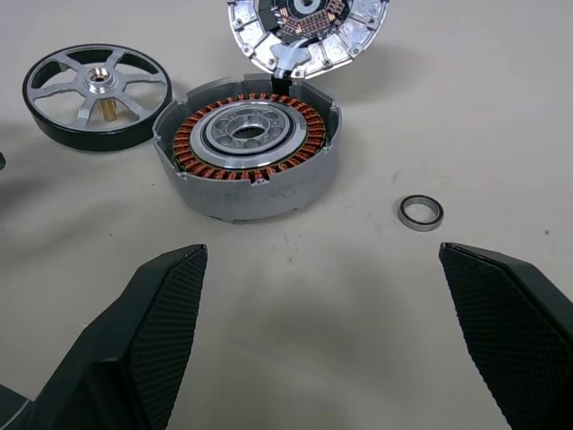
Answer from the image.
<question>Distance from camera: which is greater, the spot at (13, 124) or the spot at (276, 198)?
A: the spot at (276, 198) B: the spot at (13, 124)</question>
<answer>B</answer>
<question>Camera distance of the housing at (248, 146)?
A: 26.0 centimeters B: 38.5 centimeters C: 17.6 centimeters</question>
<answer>C</answer>
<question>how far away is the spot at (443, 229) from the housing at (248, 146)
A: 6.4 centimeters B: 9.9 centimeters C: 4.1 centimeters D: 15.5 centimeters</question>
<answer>B</answer>
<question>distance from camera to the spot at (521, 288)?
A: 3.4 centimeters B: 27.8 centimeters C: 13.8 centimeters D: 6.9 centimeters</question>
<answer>D</answer>
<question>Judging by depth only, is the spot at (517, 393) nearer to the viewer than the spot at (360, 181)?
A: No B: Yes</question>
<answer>B</answer>
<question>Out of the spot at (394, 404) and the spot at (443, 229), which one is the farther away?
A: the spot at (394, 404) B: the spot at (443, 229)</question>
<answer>B</answer>
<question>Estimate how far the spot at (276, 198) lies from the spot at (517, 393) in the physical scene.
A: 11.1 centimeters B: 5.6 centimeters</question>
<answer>A</answer>
